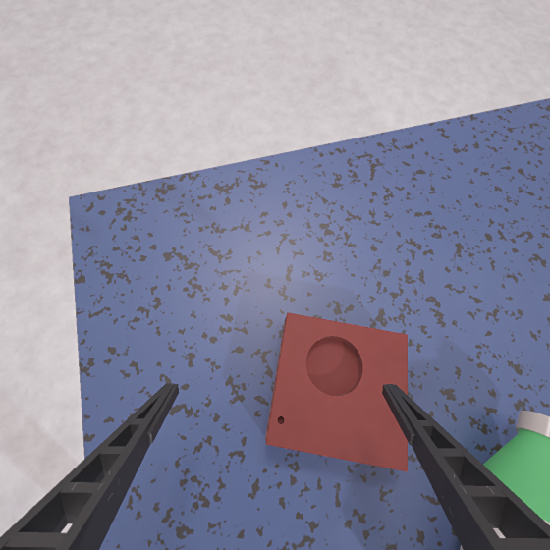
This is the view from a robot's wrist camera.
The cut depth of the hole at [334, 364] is 9 mm.
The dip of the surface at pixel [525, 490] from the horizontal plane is 45 deg.
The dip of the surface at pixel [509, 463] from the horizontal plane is 75 deg.
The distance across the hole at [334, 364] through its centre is 42 mm.
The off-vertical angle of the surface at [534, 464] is 41 deg.
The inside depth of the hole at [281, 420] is 5 mm.
